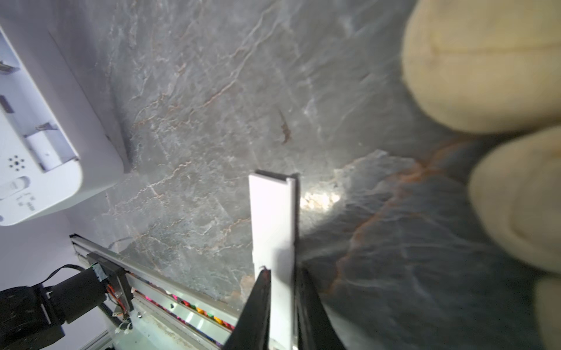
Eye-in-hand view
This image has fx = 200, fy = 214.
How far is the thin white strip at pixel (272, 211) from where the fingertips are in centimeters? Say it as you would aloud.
three centimetres
